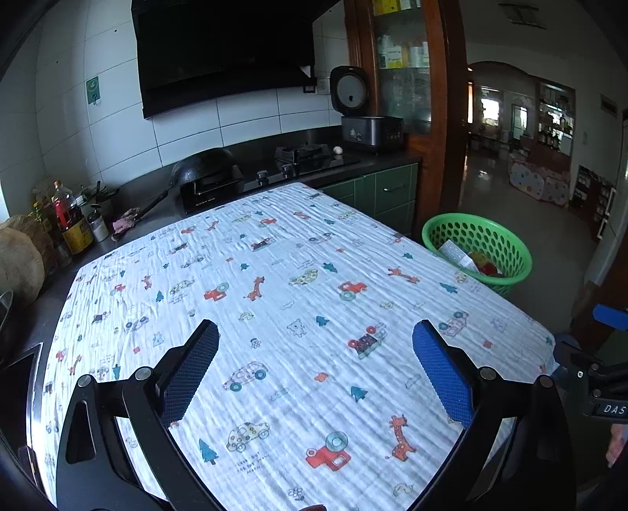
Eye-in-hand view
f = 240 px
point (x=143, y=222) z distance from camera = 69.9 centimetres
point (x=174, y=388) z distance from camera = 6.5 centimetres
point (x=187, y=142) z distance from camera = 96.5 centimetres
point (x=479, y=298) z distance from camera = 29.7 centimetres
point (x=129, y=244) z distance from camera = 54.7 centimetres
